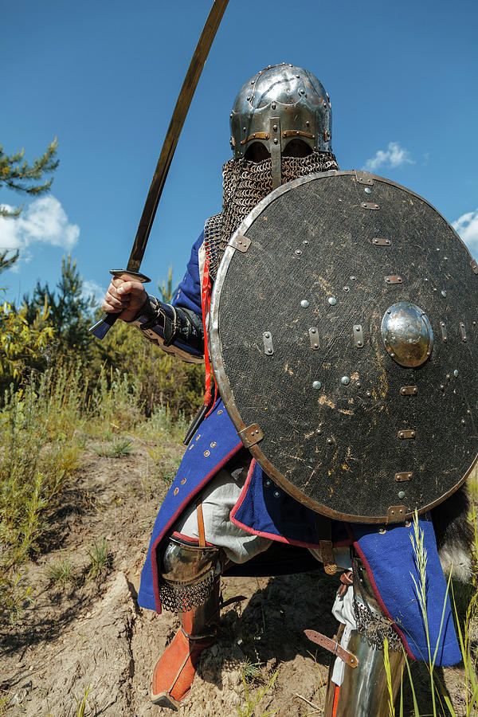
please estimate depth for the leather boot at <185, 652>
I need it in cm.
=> 141 centimetres
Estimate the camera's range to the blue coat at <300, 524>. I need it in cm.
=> 122 centimetres
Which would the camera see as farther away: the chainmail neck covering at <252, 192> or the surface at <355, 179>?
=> the chainmail neck covering at <252, 192>
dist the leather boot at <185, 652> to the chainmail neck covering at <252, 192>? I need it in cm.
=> 106 centimetres
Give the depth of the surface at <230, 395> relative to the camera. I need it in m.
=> 1.02 metres
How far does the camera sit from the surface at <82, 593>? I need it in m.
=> 1.67 metres
